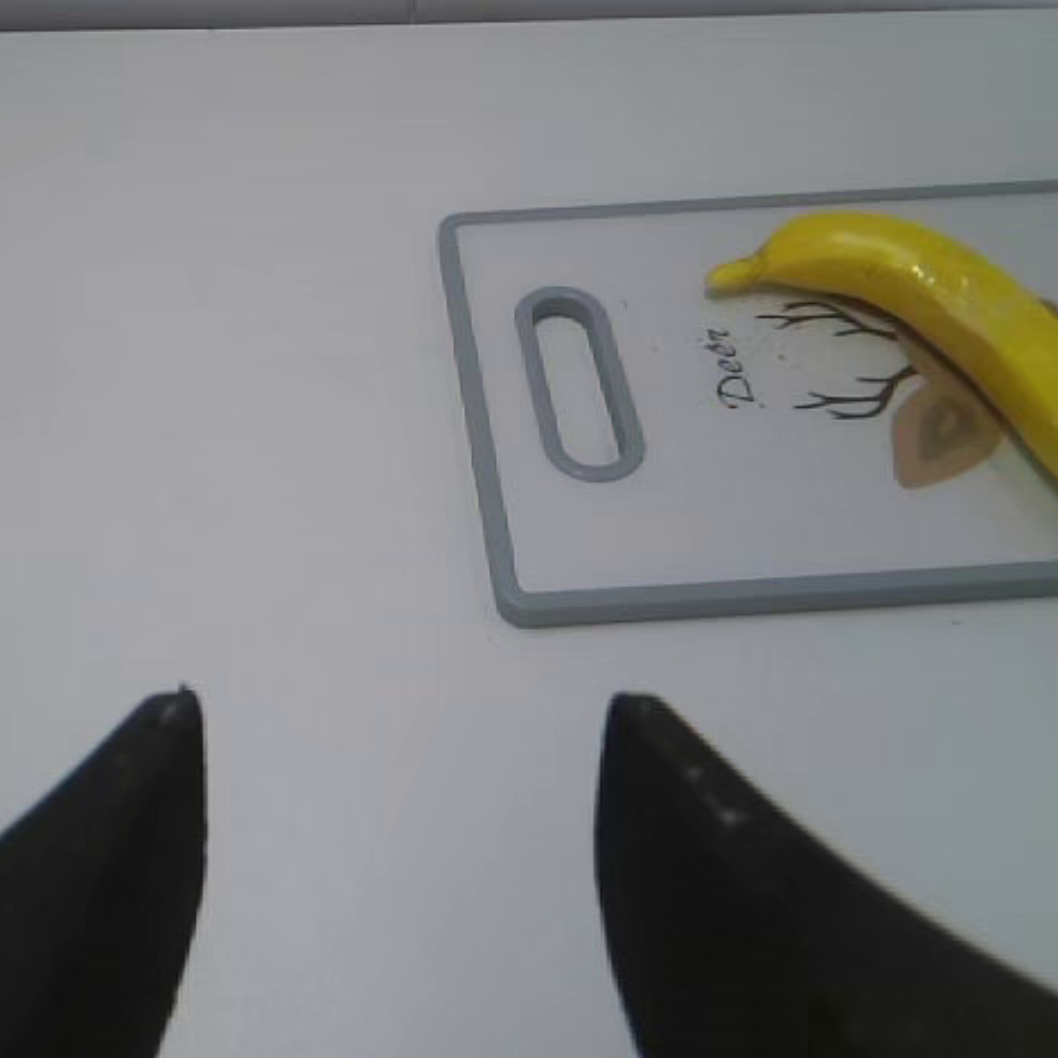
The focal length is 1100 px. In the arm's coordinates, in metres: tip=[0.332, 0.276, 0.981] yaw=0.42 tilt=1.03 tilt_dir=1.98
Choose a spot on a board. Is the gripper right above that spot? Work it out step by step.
Board: pixel (736, 553)
Going straight down, the gripper lands: below the image
Offset right in the image ≈ 0.130 m
Offset up in the image ≈ 0.183 m
Image right, in the arm's axes = (cos(yaw), sin(yaw)) = (cos(0.42), sin(0.42)) = (0.913, 0.408)
Image up, in the arm's axes = (-sin(yaw), cos(yaw)) = (-0.408, 0.913)
Move = offset right · image right + offset up · image up = 0.130 · (0.913, 0.408) + 0.183 · (-0.408, 0.913) = (0.044, 0.220) m
Target = tip + move = (0.332, 0.276) + (0.044, 0.220) = (0.376, 0.496) m
Length of the move = √(0.044² + 0.220²) = 0.224 m
Lined up (within 0.02 m)? 0.224 ≥ 0.02, so no
